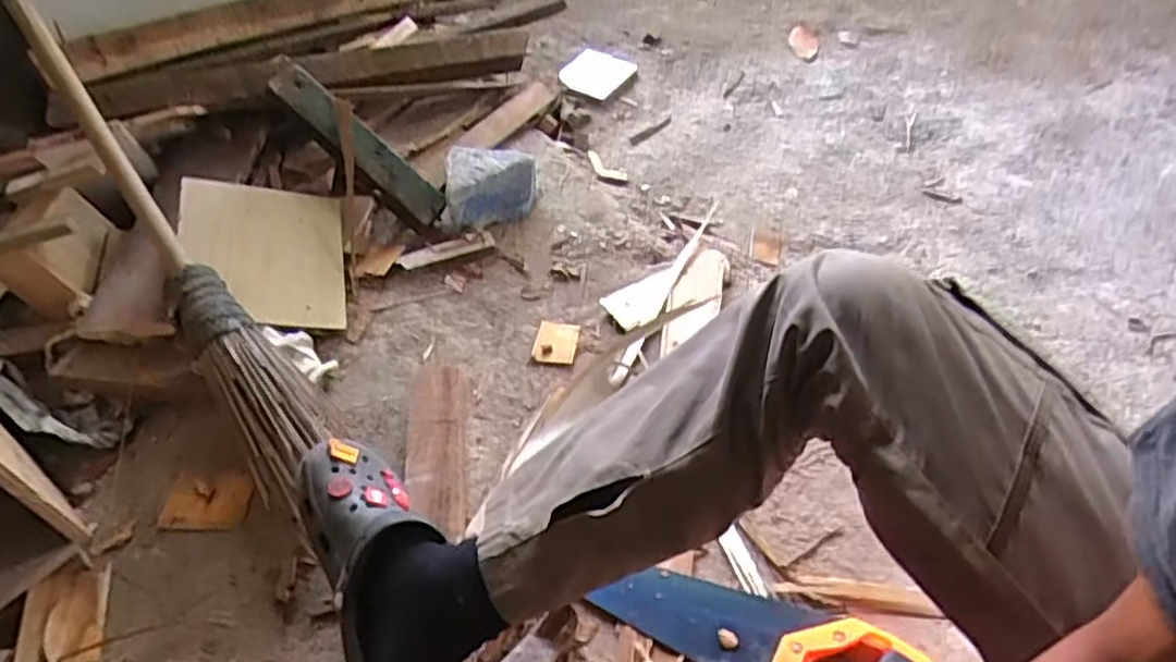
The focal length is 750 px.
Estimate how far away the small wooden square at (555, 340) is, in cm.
97.0
